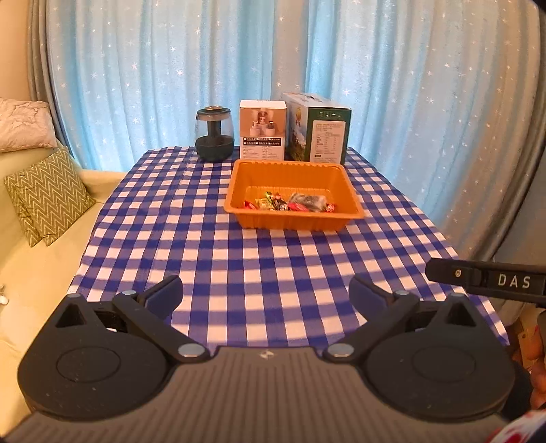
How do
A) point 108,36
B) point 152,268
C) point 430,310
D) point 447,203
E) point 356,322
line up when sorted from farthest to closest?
1. point 447,203
2. point 108,36
3. point 152,268
4. point 356,322
5. point 430,310

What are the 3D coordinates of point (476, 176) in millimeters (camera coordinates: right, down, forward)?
(1071, -204, 958)

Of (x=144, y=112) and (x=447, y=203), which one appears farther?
(x=447, y=203)

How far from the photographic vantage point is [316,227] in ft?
1.711

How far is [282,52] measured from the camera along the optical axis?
74.9cm

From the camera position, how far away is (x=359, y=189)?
672 mm

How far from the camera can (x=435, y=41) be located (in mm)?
644

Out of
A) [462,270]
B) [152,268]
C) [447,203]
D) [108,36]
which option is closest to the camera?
[462,270]

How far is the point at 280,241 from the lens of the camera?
0.502 m

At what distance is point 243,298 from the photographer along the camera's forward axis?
39.1cm

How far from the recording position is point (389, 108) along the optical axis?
0.883 metres

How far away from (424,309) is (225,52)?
1025 mm

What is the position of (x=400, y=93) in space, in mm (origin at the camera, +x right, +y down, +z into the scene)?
(529, -486, 825)

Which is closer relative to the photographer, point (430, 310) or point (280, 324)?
point (430, 310)

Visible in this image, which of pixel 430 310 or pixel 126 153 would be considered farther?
pixel 126 153

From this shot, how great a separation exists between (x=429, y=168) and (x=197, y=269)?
1.032 metres

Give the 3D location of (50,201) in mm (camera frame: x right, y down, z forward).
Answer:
(-1024, -68, 892)

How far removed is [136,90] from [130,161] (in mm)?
400

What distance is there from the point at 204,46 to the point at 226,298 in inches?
36.49

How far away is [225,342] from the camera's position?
1.066ft

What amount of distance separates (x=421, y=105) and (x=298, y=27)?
1.875 feet

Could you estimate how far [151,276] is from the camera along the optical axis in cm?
41.1

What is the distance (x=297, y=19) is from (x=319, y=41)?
158mm
